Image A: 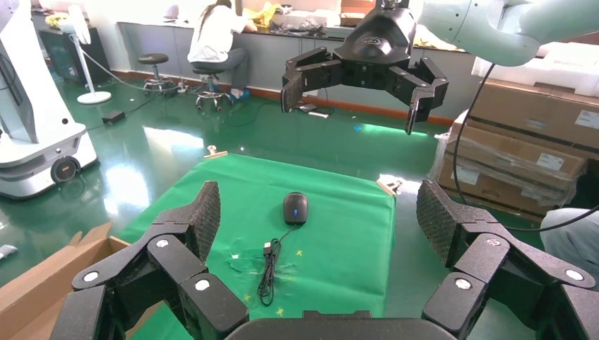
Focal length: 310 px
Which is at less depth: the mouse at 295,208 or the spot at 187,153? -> It's the mouse at 295,208.
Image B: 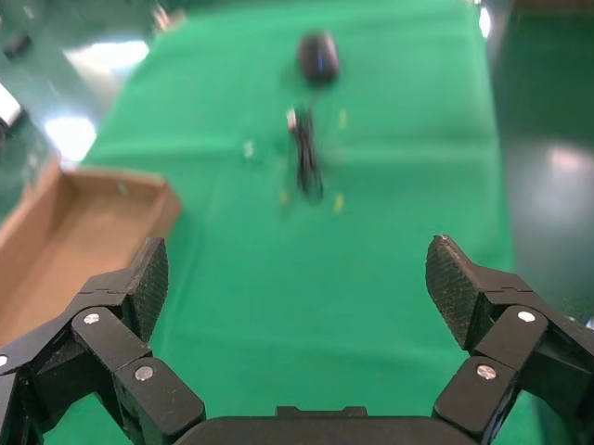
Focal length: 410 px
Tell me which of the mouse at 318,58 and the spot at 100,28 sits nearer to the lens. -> It's the mouse at 318,58.
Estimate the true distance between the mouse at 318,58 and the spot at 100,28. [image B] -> About 8.2 ft, straight-line.
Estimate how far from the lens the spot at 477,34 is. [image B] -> Somewhere near 2.2 ft.
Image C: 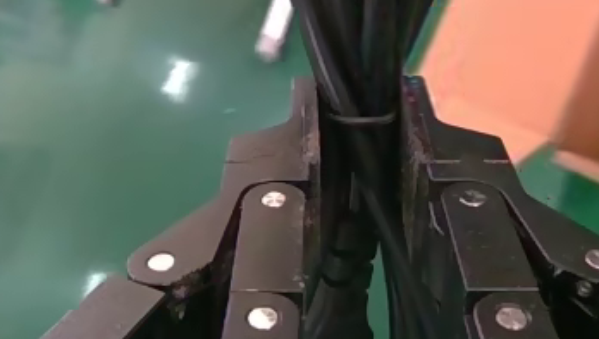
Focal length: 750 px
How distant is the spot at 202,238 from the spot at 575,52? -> That's roughly 1.0 ft.
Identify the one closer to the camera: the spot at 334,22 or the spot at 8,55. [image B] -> That's the spot at 334,22.
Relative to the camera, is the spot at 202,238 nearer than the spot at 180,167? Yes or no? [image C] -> yes
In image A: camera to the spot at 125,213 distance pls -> It's about 5.9 ft away.
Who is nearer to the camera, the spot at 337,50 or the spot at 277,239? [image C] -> That would be the spot at 277,239.
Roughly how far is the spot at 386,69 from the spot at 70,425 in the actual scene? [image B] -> Around 2.1 ft.
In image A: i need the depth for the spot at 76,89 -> It's roughly 11.4 ft from the lens.
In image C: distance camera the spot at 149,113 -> 6.4 ft from the camera.
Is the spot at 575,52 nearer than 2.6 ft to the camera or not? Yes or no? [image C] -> yes
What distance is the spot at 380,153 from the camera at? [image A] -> About 8.0 ft from the camera.
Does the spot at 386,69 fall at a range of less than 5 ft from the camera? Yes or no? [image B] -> yes
